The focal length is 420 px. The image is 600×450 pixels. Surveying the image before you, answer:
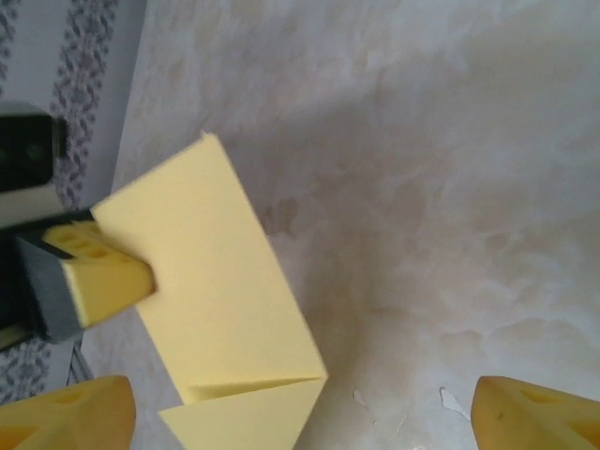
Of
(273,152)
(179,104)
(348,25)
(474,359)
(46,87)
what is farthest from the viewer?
(46,87)

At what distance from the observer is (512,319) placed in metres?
0.15

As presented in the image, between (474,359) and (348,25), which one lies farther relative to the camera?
(348,25)

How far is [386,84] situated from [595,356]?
0.16 m

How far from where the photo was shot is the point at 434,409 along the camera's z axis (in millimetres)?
172

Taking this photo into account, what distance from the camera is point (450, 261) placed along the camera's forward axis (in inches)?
7.05

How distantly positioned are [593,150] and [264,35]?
0.28 meters

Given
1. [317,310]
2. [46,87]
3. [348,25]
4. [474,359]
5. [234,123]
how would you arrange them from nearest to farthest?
[474,359]
[317,310]
[348,25]
[234,123]
[46,87]

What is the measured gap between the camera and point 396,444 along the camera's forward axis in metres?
0.18

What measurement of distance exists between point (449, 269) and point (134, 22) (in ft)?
2.52

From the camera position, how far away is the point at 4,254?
21.2 cm

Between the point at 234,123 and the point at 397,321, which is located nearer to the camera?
the point at 397,321

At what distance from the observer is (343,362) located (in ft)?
0.71

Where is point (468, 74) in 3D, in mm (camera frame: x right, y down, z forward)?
(75, -67, 187)

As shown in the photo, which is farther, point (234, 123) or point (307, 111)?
point (234, 123)

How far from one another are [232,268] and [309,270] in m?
0.09

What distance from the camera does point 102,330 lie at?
60.7cm

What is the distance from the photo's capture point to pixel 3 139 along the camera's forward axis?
0.684 ft

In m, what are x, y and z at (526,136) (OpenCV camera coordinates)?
(0.087, -0.034, 0.162)

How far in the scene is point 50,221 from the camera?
0.754 feet

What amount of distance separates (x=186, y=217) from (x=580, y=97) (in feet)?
0.51

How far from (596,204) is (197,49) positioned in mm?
440

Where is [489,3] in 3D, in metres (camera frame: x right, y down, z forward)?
(0.083, -0.097, 0.185)
